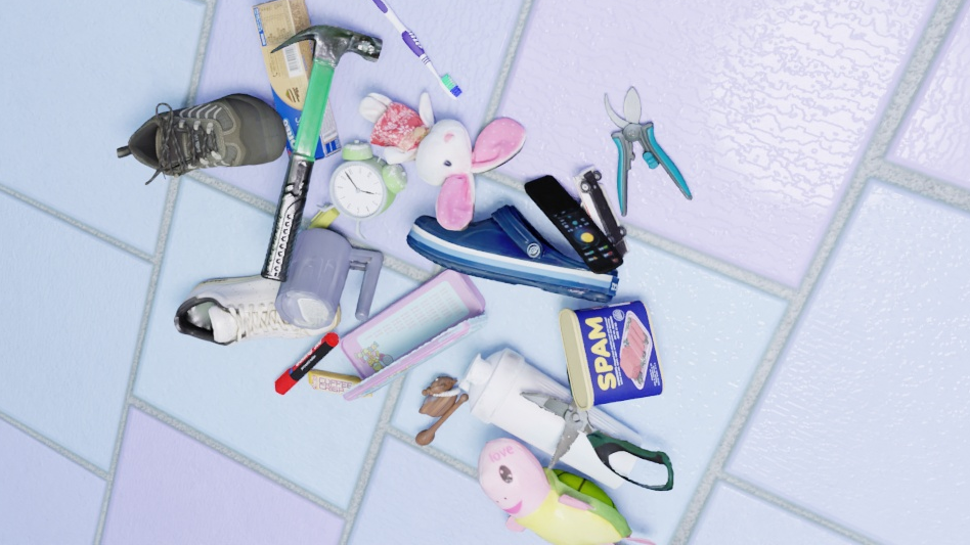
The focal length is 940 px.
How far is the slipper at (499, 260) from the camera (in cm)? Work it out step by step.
Edge pixels: (407, 234), (618, 278)
Real size across the line of sight ≈ 25.5 cm
Apparent size = sqrt((618 - 407)^2 + (278 - 234)^2) = 216 px
Distance from the camera = focal length * real size / apparent size = 940 * 25.5 / 216 = 111.0 cm
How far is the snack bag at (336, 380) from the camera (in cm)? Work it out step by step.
Edge pixels: (306, 375), (358, 384)
Real size across the line of sight ≈ 7.2 cm
Apparent size = sqrt((358 - 306)^2 + (384 - 375)^2) = 53 px
Distance from the camera = focal length * real size / apparent size = 940 * 7.2 / 53 = 127.7 cm
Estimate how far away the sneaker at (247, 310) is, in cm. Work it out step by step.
Edge pixels: (174, 322), (338, 309)
Real size across the line of sight ≈ 22.2 cm
Apparent size = sqrt((338 - 174)^2 + (322 - 309)^2) = 165 px
Distance from the camera = focal length * real size / apparent size = 940 * 22.2 / 165 = 126.5 cm
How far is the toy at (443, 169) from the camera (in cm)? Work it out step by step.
Edge pixels: (367, 94), (482, 172)
Real size across the line of sight ≈ 16.6 cm
Apparent size = sqrt((482 - 367)^2 + (172 - 94)^2) = 139 px
Distance from the camera = focal length * real size / apparent size = 940 * 16.6 / 139 = 112.3 cm
